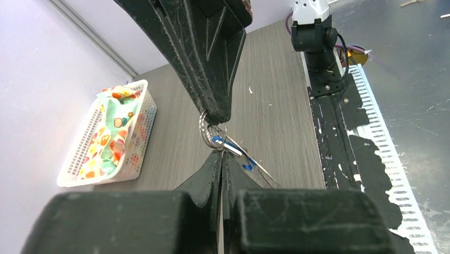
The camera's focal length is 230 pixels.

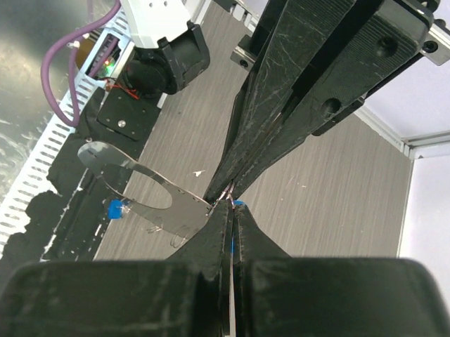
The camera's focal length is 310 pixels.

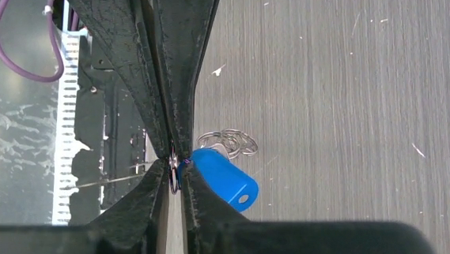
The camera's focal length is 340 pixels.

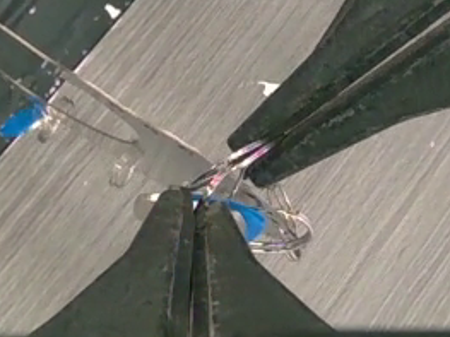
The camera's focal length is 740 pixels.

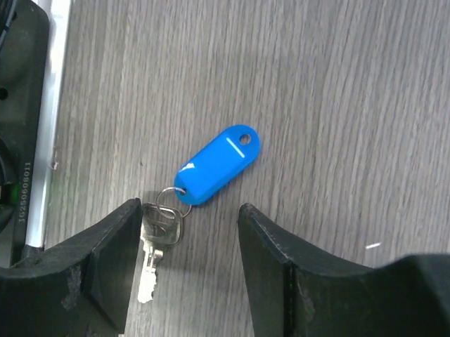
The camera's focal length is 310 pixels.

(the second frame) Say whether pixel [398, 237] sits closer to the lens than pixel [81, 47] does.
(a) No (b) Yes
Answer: (a) No
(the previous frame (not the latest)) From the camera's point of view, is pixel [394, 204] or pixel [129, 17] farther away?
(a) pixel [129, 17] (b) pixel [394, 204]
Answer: (b) pixel [394, 204]
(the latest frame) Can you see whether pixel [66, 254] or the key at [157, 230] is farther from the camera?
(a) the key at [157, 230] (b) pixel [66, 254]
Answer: (a) the key at [157, 230]
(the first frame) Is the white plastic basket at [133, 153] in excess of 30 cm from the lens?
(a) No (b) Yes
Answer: (b) Yes
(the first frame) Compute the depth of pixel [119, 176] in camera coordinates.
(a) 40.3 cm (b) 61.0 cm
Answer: (b) 61.0 cm
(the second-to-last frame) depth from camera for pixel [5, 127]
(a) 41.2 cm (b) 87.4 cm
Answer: (a) 41.2 cm
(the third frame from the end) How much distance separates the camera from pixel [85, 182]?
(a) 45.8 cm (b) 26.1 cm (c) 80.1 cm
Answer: (a) 45.8 cm
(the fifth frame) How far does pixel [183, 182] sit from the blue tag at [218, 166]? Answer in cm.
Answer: 1.9 cm.
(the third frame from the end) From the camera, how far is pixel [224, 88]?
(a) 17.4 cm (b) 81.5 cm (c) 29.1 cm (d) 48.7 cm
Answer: (d) 48.7 cm
